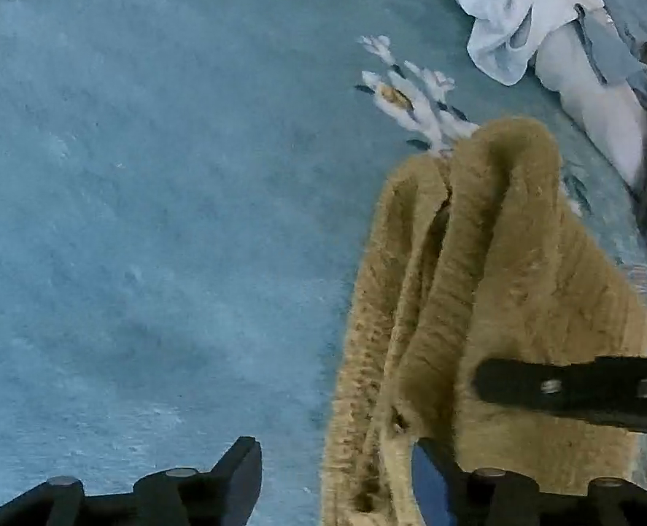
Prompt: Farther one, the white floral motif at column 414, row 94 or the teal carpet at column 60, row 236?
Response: The white floral motif

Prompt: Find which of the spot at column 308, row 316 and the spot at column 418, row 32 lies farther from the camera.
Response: The spot at column 418, row 32

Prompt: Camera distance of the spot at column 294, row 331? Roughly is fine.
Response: 27 centimetres

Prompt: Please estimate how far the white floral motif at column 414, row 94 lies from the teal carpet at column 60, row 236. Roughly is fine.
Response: 27 centimetres

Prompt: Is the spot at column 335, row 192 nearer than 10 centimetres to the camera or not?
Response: No

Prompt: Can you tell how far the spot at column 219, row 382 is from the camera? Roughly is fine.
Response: 24 centimetres

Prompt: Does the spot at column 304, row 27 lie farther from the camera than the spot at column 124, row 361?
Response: Yes

